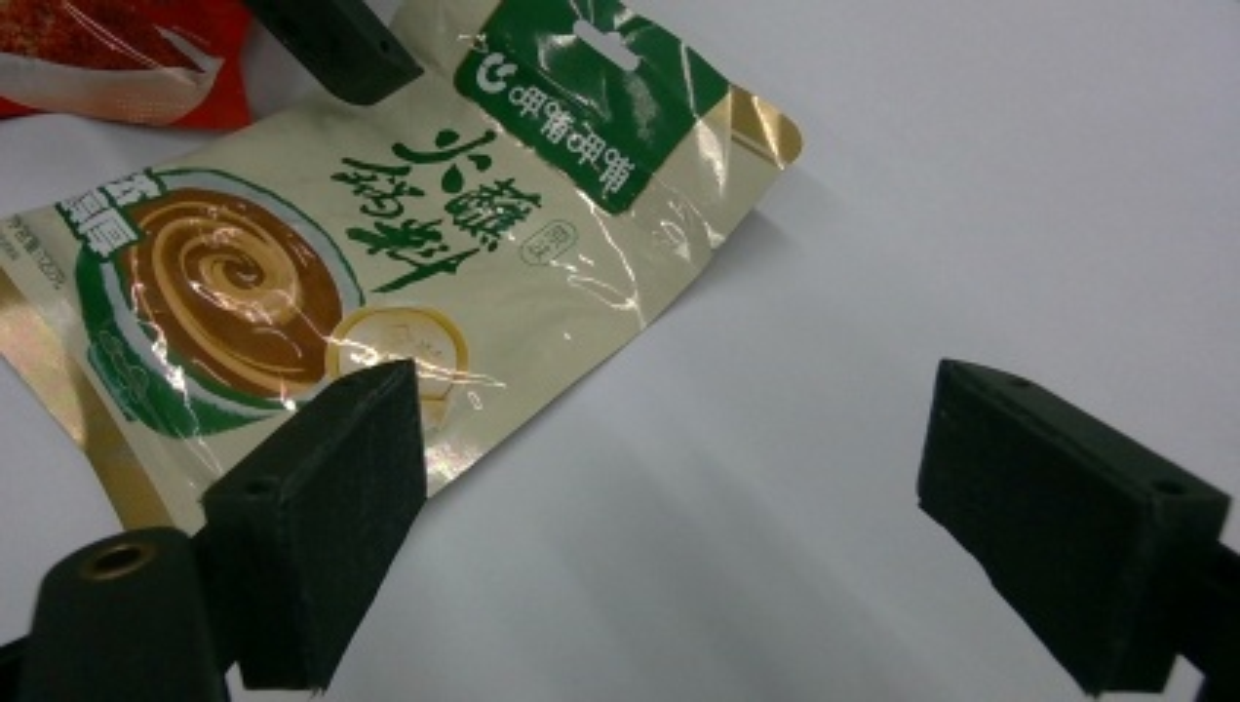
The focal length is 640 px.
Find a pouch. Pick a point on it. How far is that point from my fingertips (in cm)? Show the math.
Where the fingertips would meet: pixel (669, 387), depth: about 11.2 cm
Pouch: pixel (396, 250), depth: about 15.5 cm
Ahead = object depth - fingertip depth = 15.5 - 11.2 = 4.3 cm
Right of the fingertips: about -6.3 cm
Down from the fingertips: about -3.1 cm
Distance = sqrt(ahead^2 + right^2 + down^2) = sqrt(4.3^2 + (-6.3)^2 + (-3.1)^2) = 8.2 cm
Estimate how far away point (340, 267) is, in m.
0.146
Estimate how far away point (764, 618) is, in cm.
12.8
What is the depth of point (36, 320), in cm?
13.8
